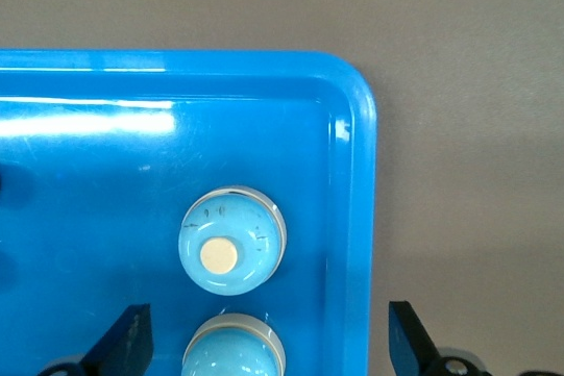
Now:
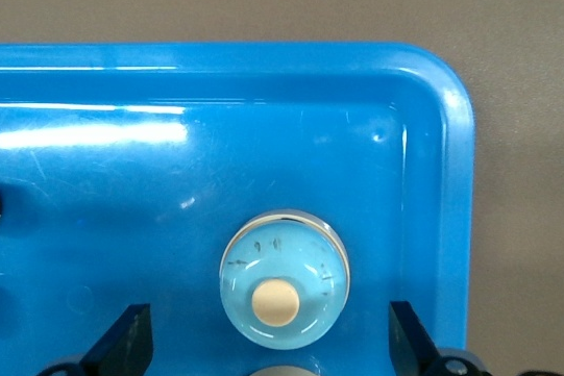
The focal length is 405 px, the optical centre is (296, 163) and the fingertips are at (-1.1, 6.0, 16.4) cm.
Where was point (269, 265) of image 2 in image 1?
[215, 228]
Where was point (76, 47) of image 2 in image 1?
[62, 52]
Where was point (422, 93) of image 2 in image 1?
[339, 92]
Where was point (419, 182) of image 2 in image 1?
[339, 163]
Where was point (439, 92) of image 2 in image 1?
[350, 91]
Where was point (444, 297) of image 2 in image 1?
[353, 258]
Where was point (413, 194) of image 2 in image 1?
[335, 173]
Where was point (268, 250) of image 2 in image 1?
[214, 215]
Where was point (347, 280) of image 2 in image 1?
[283, 243]
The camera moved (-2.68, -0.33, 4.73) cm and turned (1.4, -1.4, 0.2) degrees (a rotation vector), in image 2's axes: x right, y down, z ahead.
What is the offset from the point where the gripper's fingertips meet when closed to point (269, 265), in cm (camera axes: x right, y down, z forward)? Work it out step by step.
Same point in image 1: (215, 228)
Lens distortion: small
With the camera's turn undone = (215, 228) rotated by (-1.4, 1.4, -0.2) degrees = (225, 238)
Parallax in x = 225 - 269 = -44 px
Pixels from centre = 225 - 296 = -71 px
Depth = (focal length × move right - pixels from centre × move ahead) / parallax = (405 × (-2.68) - (-71) × 4.73) / (-44) = (-1085.4 - (-335.83)) / (-44) = -749.57 / (-44) = 17.0 cm
Right of the camera = (x - centre x) × depth / focal length = (269 - 296) × 17.0 / 405 = -1.1 cm
Down from the camera = (y - centre y) × depth / focal length = (265 - 163) × 17.0 / 405 = 4.3 cm
From the fingertips = (right, down, depth) - fingertips = (-1.1, 4.3, 17.0) - (-1.1, 6.0, 16.4) = (0.0, -1.7, 0.6) cm
Would closing now pinch that exact spot? maybe
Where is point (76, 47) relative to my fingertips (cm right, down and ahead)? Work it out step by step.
Same point in image 1: (62, 52)
Lens distortion: small
With the camera's turn undone = (62, 52) rotated by (-1.4, 1.4, -0.2) degrees = (76, 65)
Parallax in y = 65 - 47 = 18 px
Pixels from centre = 65 - 163 = -98 px
Depth = (focal length × move down - pixels from centre × move ahead) / parallax = (405 × (-0.33) - (-98) × 4.73) / 18 = (-133.65 - (-463.54)) / 18 = 329.89 / 18 = 18.3 cm
Right of the camera = (x - centre x) × depth / focal length = (76 - 296) × 18.3 / 405 = -9.9 cm
Down from the camera = (y - centre y) × depth / focal length = (47 - 163) × 18.3 / 405 = -5.2 cm
From the fingertips = (right, down, depth) - fingertips = (-9.9, -5.2, 18.3) - (-1.1, 6.0, 16.4) = (-8.8, -11.2, 1.9) cm
Would closing now pinch that exact spot? no
